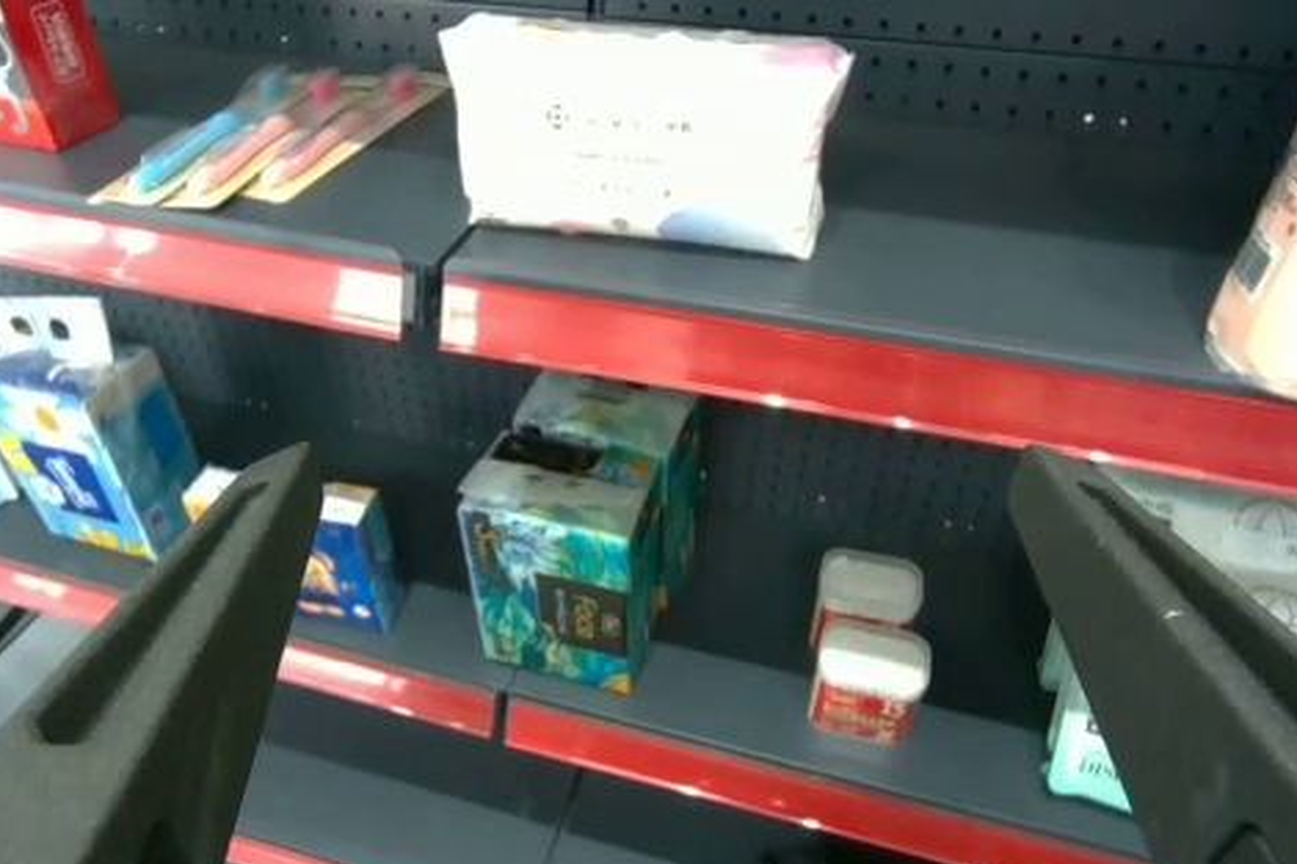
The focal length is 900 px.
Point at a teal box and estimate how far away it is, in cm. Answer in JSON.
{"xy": [86, 426], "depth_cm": 72.5}
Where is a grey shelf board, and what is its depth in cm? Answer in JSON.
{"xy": [387, 211], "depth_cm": 52.2}
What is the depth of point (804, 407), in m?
0.449
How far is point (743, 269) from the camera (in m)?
0.477
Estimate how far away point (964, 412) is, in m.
0.431
